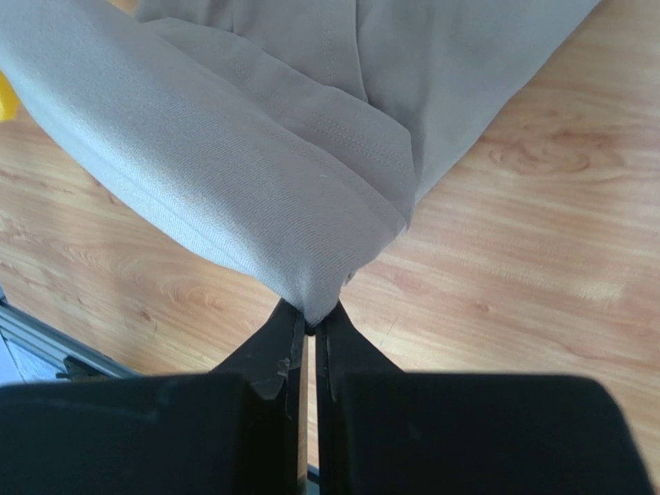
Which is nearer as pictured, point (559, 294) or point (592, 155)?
point (592, 155)

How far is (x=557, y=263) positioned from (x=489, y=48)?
121 millimetres

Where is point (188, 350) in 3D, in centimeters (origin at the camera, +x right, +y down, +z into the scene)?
(-15.7, 11.5, 48.6)

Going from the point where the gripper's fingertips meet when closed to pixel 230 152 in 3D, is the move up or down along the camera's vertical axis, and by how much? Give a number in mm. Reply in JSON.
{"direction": "up", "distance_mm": 44}

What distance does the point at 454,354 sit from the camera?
312 millimetres

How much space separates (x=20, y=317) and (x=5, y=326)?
7.4 cm

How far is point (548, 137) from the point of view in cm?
22.2

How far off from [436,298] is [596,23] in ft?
0.568

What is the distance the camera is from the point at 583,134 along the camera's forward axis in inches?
8.45

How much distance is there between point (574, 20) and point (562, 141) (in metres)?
0.054

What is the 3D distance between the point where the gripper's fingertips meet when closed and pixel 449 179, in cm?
14.1

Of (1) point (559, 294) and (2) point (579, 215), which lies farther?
(1) point (559, 294)

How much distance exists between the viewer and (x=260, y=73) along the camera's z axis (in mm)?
213

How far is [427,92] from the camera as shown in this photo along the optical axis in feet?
0.729

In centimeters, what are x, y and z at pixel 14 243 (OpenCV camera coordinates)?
(-42.6, -0.5, 58.0)

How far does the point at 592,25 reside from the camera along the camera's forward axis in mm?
195

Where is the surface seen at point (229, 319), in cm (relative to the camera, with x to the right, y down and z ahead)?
(-9.6, 6.9, 42.1)

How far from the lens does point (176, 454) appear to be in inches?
1.21

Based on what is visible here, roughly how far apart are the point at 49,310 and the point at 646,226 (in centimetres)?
69.9

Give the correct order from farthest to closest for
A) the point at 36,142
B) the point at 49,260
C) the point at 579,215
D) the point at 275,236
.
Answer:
the point at 49,260, the point at 36,142, the point at 579,215, the point at 275,236

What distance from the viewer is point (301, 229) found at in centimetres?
12.1

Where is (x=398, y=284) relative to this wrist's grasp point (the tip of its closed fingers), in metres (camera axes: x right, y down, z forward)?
(0.053, 0.009, 0.158)

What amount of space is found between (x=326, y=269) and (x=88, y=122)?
3.30 inches

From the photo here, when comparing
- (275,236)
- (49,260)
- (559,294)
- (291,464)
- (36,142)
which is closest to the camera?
(291,464)

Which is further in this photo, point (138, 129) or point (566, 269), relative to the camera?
point (566, 269)

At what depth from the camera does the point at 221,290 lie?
40.7cm

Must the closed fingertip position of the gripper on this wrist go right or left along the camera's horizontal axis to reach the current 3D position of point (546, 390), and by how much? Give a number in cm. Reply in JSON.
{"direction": "right", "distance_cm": 2.2}
